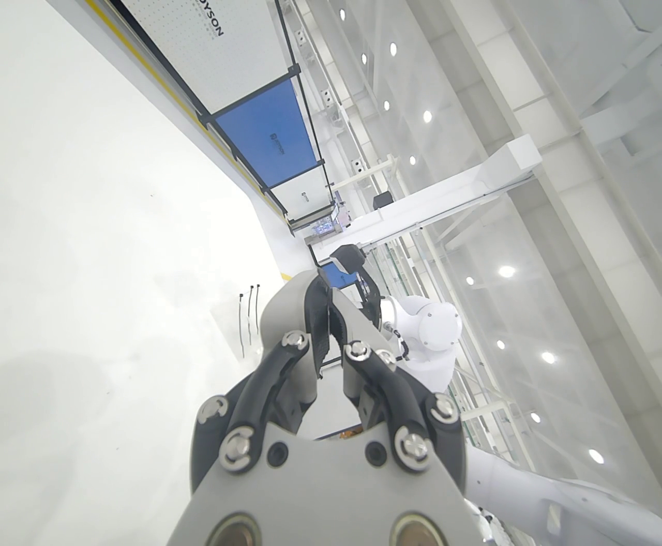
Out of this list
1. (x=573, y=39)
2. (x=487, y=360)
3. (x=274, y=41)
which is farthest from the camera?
(x=487, y=360)

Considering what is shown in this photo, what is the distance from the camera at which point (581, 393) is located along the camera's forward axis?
327.4cm

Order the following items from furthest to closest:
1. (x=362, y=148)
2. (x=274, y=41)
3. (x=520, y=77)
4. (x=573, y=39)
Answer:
1. (x=362, y=148)
2. (x=520, y=77)
3. (x=573, y=39)
4. (x=274, y=41)

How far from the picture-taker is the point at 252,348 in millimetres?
387

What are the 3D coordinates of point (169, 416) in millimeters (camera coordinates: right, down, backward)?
(-143, 116, -208)

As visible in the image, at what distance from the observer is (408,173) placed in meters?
5.307

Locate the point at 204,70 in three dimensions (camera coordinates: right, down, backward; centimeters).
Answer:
(-88.7, -154.8, -163.0)

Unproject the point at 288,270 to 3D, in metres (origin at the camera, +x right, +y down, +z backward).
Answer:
(-0.492, -0.209, -2.866)

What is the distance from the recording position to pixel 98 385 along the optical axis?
166 mm

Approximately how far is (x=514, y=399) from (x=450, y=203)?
4.216 metres

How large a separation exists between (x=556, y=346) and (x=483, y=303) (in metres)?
1.439

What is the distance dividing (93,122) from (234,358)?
321 millimetres

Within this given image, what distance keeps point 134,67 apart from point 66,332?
193.9cm

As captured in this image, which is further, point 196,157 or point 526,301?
point 526,301

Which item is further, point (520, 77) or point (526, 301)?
point (526, 301)

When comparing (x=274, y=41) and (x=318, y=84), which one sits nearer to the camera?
(x=274, y=41)

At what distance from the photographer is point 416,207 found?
3.632 metres

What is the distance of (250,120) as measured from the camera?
2.115m

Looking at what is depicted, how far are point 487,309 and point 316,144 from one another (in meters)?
4.482

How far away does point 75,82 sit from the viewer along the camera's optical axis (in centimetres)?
24.2

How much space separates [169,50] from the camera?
57.71 inches

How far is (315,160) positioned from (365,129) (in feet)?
12.746

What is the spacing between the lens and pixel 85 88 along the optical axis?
0.831ft
